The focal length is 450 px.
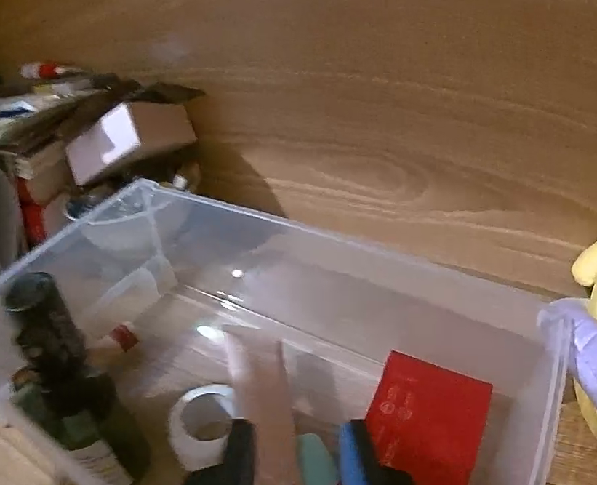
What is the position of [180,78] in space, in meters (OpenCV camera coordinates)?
(-0.090, -0.130, 0.327)

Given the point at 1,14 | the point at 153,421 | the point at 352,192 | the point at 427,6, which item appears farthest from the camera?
the point at 1,14

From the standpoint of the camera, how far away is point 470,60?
242 mm

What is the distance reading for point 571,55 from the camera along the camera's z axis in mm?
211

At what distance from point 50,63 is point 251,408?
36.3 centimetres

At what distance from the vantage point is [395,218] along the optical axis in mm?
318

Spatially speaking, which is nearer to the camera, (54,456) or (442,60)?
(54,456)

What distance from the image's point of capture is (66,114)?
293 millimetres

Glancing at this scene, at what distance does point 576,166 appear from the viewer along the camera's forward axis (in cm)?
24.2

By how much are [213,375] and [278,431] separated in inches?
2.89

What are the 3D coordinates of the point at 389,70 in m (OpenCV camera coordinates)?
(0.056, -0.111, 0.267)

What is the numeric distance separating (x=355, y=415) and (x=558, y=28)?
247mm

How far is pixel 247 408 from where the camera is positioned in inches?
7.17

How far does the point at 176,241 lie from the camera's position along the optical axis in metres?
0.283

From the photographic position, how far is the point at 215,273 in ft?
0.923

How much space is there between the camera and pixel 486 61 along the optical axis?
9.36 inches

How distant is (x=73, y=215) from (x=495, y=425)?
301 millimetres

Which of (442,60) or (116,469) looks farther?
(442,60)

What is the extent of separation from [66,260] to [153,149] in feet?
0.354

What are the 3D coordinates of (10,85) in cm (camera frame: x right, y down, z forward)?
(-30.5, -18.5, 39.4)

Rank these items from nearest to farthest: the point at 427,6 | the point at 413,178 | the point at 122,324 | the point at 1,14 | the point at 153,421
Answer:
the point at 153,421
the point at 427,6
the point at 122,324
the point at 413,178
the point at 1,14

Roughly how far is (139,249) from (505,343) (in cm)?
22.4

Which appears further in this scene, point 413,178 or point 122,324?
point 413,178
